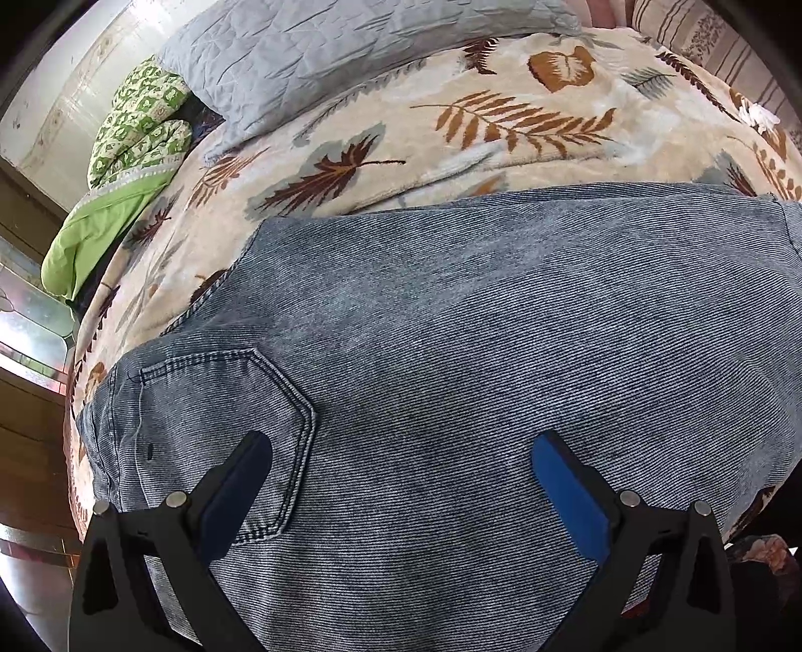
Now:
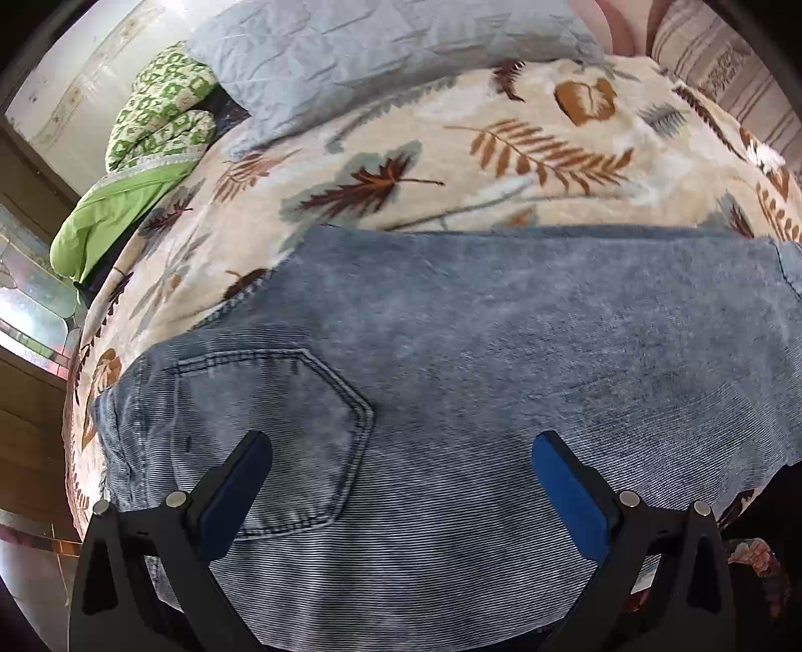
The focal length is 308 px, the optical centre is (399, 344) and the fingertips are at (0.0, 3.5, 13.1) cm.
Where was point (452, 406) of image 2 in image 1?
[401, 405]
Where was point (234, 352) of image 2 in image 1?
[188, 356]
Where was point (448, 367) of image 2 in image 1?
[396, 359]
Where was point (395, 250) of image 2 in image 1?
[344, 233]
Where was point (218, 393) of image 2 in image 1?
[175, 400]
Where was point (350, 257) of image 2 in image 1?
[299, 247]
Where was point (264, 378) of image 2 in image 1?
[215, 382]
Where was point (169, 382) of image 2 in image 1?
[135, 391]
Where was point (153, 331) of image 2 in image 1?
[130, 341]
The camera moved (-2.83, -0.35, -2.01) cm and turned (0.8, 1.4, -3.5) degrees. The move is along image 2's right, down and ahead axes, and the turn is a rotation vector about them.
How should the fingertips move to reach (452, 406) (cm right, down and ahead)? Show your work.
In image 1: (401, 405)
Lens distortion: small
Without the rotation = (401, 405) rotated by (-0.8, -1.4, 3.5) degrees = (390, 409)
Shift in x = 390 - 452 = -62 px
Pixels from centre = 390 - 399 = -9 px
Depth = (focal length * move right - pixels from centre * move ahead) / shift = (308 * (-2.83) - (-9) * (-2.01)) / (-62) = (-871.64 - 18.09) / (-62) = -889.73 / (-62) = 14.4 cm
Right of the camera = (x - centre x) * depth / focal length = (452 - 399) * 14.4 / 308 = 2.5 cm
Down from the camera = (y - centre y) * depth / focal length = (406 - 344) * 14.4 / 308 = 2.9 cm
From the fingertips = (right, down, depth) - fingertips = (2.5, 2.9, 14.4) - (0.0, 3.5, 13.1) = (2.5, -0.6, 1.3) cm
Is that point where the fingertips would close? maybe
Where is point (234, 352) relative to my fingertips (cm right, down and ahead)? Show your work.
In image 1: (188, 356)
Lens distortion: too large to triangulate
Depth ~ 17.1 cm
Right of the camera ~ -10.2 cm
Down from the camera ~ 0.5 cm
From the fingertips = (right, down, depth) - fingertips = (-10.2, 0.5, 17.1) - (0.0, 3.5, 13.1) = (-10.2, -3.0, 4.0) cm
Is that point where the fingertips would close? no
